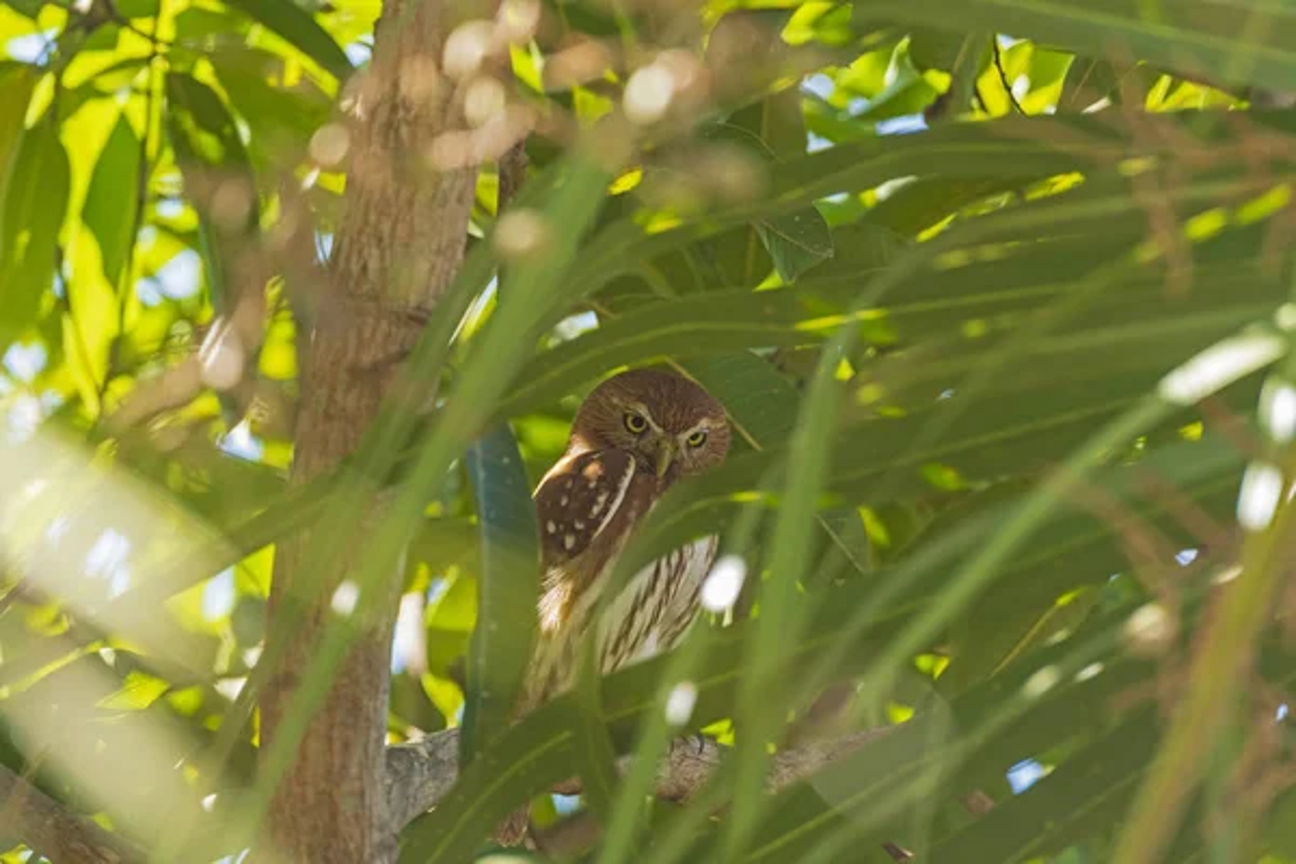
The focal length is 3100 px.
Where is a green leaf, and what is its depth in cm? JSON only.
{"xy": [500, 588], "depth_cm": 86.7}
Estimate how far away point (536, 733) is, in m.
0.83
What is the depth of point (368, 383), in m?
0.92
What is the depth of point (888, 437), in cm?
80.4
